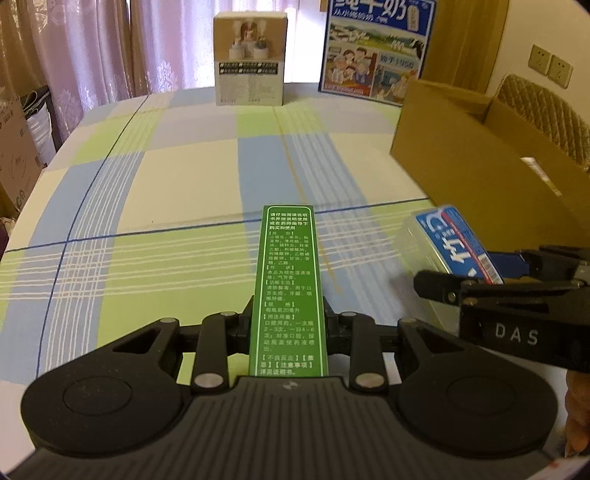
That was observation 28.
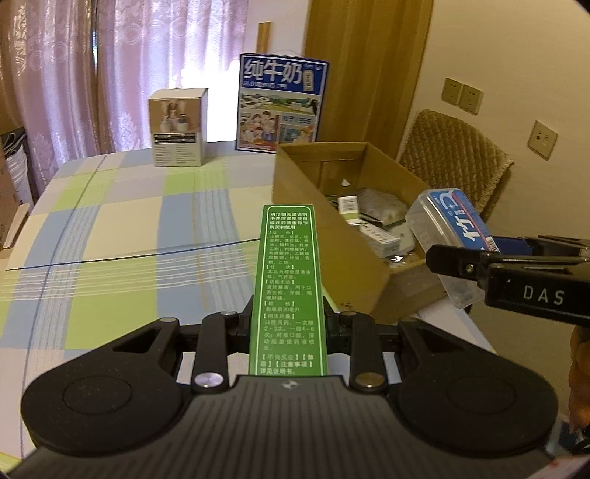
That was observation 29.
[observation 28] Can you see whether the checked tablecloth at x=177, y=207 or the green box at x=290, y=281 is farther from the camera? checked tablecloth
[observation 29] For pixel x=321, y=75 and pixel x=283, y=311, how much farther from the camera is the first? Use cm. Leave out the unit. 50.1
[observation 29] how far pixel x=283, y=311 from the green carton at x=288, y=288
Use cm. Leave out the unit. 1.2
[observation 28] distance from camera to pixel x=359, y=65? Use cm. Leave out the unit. 50.5
